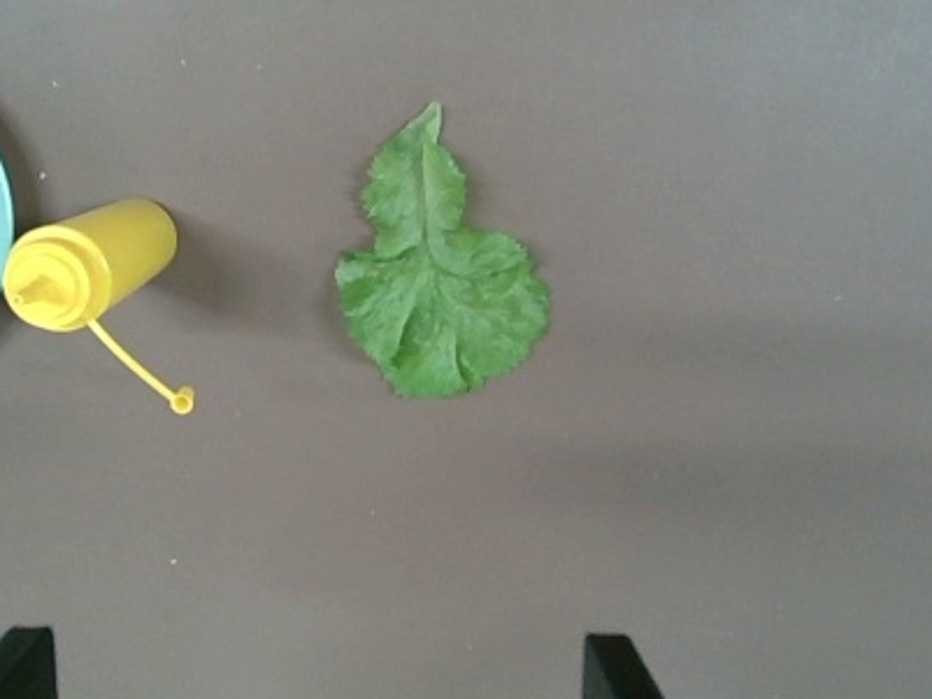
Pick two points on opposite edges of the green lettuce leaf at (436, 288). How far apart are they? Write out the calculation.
Real span: about 13.8 cm
Edges: (370, 180), (490, 376)
Span in pixels = sqrt((490 - 370)^2 + (376 - 180)^2) = 230 px
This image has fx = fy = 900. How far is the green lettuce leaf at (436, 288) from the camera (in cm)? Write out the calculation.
Depth = focal length * real span / span in pixels = 900 * 13.8 / 230 = 54.0 cm
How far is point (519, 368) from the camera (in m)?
0.552
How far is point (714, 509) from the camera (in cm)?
57.6
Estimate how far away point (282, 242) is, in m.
0.533
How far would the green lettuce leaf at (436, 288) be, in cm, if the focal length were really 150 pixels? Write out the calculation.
Depth = focal length * real span / span in pixels = 150 * 13.8 / 230 = 9.0 cm
